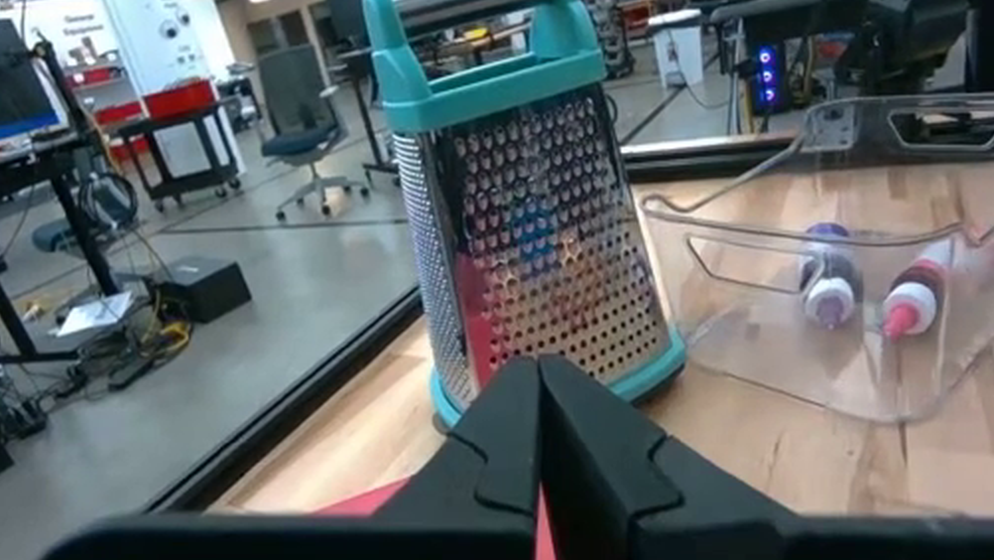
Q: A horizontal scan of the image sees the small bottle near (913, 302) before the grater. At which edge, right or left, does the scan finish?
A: left
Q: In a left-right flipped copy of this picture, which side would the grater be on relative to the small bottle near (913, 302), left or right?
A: right
